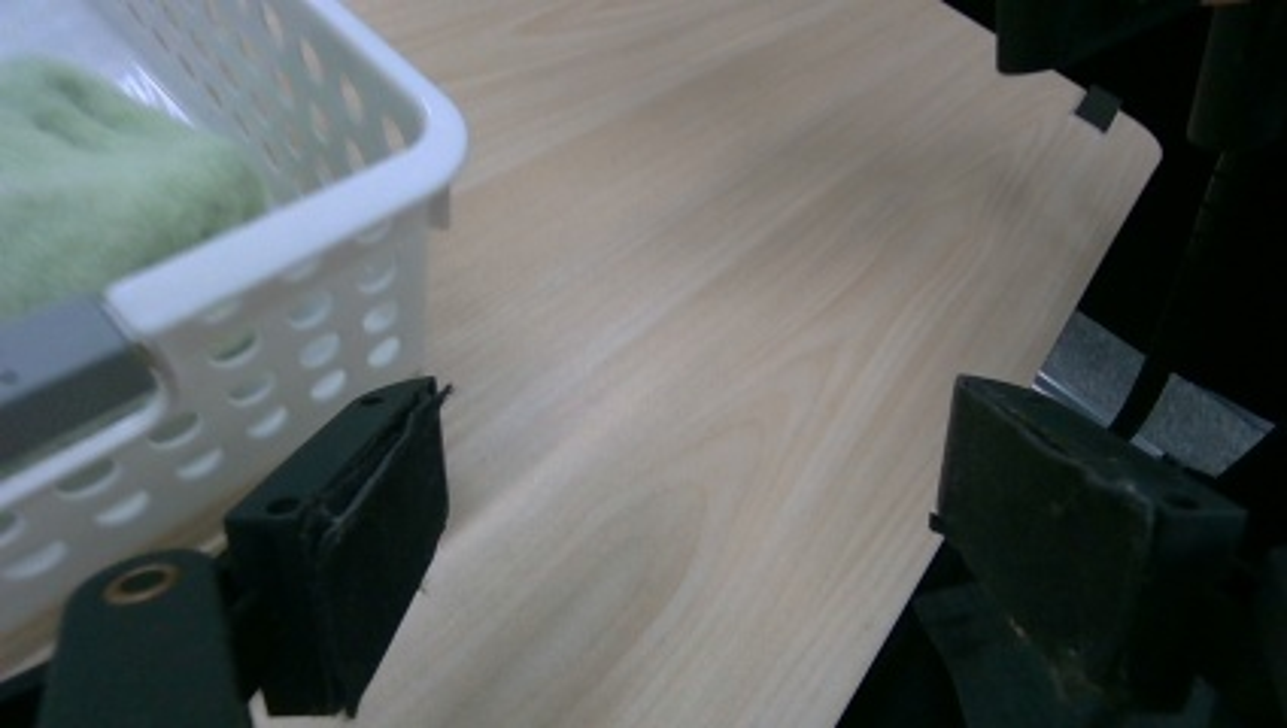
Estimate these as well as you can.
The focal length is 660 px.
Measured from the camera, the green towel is 13.4 centimeters away.
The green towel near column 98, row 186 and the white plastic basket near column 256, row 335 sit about 5.2 centimeters from each other.
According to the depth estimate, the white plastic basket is 12.1 centimeters from the camera.
